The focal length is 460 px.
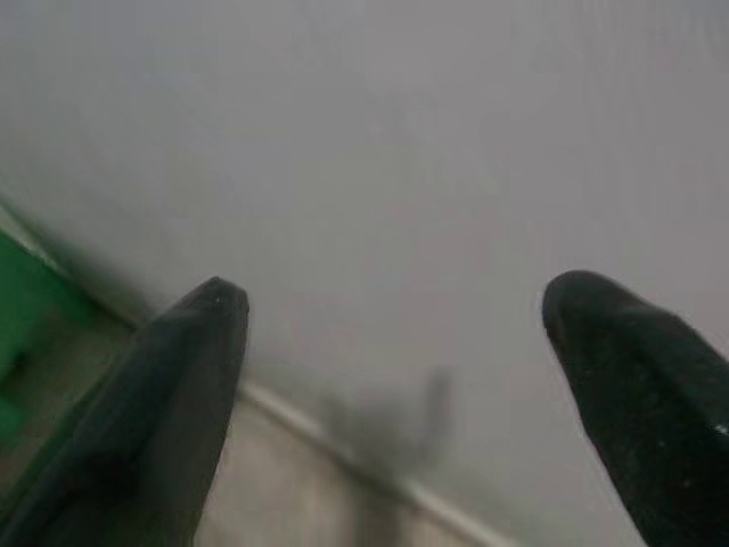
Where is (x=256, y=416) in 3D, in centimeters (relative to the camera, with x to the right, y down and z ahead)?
(-18.6, 25.8, 81.3)

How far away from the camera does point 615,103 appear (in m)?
0.130

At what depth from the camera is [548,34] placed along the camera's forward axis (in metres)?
0.128

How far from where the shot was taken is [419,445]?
0.429 metres

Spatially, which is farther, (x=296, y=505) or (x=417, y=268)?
(x=296, y=505)

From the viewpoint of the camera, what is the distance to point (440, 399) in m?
0.327

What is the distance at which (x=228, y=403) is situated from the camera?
0.089 metres

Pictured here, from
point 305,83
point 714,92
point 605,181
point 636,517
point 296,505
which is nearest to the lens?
point 636,517

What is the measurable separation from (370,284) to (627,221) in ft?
0.480

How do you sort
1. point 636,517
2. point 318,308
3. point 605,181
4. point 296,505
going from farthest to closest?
1. point 296,505
2. point 318,308
3. point 605,181
4. point 636,517

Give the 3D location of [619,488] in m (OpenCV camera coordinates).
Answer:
(0.043, 0.036, 0.076)

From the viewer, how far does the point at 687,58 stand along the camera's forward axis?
114mm

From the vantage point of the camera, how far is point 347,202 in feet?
0.752

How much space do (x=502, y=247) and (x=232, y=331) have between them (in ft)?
0.432

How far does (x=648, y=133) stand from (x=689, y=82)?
0.65 inches

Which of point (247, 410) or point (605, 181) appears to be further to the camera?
point (247, 410)

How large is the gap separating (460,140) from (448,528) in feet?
1.902

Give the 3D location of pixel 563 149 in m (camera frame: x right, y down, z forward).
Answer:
(0.065, -0.039, 0.147)

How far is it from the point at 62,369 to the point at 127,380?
3.411 feet

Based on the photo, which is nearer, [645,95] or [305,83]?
[645,95]

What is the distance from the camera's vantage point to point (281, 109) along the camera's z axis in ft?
0.686

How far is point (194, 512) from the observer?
7.4 cm

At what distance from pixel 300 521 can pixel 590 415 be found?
0.744 meters
